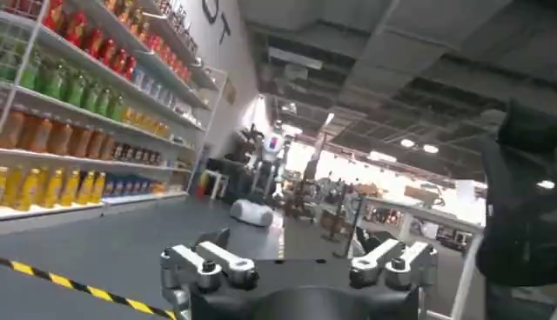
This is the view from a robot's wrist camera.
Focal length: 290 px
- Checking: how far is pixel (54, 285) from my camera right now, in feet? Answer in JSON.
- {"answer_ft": 3.9}
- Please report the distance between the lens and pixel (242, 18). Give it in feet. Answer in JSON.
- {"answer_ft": 17.9}
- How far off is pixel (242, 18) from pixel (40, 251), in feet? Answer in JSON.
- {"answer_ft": 17.0}
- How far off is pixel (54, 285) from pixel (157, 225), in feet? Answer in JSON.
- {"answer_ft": 4.7}
